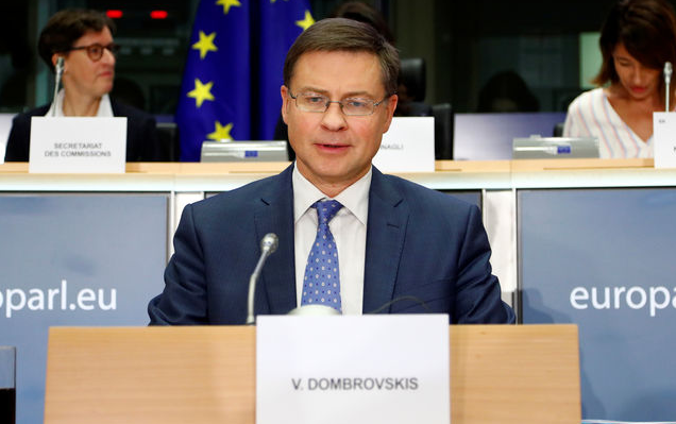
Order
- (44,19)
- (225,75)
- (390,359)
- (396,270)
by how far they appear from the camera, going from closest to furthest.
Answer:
1. (390,359)
2. (396,270)
3. (225,75)
4. (44,19)

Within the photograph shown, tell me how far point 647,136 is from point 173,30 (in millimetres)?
3827

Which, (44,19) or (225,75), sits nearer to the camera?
(225,75)

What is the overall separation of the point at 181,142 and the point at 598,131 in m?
2.20

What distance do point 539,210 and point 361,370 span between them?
5.69 feet

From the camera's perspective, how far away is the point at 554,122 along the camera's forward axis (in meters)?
6.25

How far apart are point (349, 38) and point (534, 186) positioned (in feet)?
3.70

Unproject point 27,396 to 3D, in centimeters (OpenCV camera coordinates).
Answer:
(-90, 53, 308)

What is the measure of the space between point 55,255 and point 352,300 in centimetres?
126

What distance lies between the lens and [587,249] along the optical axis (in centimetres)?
308

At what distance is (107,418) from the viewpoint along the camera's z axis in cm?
156

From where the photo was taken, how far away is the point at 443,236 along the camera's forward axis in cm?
229

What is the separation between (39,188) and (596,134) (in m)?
2.03

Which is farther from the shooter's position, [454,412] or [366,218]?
[366,218]

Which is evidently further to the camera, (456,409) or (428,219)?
(428,219)

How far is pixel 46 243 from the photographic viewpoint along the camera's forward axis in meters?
3.15

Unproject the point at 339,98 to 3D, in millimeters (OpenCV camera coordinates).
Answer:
(3, -238, 2224)

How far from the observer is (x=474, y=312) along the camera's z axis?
224 centimetres

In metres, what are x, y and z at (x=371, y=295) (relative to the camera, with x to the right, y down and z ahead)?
(0.07, 0.17, 2.19)

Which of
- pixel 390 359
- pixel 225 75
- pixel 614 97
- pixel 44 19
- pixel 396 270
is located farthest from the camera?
pixel 44 19

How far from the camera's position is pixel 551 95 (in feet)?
22.3

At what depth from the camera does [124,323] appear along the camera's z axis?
10.2ft

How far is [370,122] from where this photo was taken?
7.37 ft
